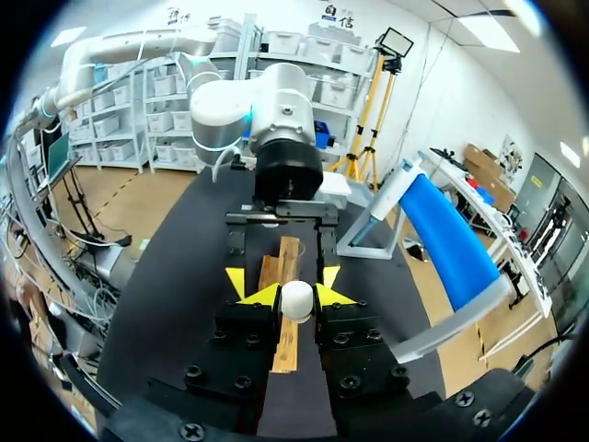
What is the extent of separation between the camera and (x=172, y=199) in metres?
1.65

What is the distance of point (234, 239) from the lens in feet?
0.68

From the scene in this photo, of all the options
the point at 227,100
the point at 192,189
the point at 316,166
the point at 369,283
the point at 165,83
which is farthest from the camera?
the point at 165,83

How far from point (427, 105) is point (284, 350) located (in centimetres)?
290.9

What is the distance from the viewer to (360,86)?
1.70 meters

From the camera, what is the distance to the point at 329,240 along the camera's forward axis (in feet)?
0.75

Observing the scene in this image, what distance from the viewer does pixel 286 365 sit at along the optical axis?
191mm

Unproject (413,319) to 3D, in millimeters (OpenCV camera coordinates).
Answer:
(263, 238, 340)

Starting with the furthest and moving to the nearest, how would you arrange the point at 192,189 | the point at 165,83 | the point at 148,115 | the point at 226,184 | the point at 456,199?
the point at 456,199 → the point at 148,115 → the point at 165,83 → the point at 226,184 → the point at 192,189

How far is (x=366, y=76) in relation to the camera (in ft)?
4.34

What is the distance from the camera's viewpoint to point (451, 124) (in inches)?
77.39

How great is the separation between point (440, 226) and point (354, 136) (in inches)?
65.69

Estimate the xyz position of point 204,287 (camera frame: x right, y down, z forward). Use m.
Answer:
(-0.188, 0.146, 0.338)

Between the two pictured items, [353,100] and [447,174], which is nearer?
[447,174]

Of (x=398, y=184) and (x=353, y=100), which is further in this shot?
(x=353, y=100)

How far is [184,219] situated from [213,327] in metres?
0.31

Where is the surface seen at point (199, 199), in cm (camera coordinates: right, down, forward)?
(-30.9, -4.9, 54.8)

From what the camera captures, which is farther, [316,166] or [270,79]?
[270,79]

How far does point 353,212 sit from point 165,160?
2361 mm

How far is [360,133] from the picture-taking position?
5.268 feet

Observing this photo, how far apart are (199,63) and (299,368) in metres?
0.74

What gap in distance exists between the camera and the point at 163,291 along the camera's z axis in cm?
30.3

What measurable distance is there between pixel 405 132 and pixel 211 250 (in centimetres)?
259.4
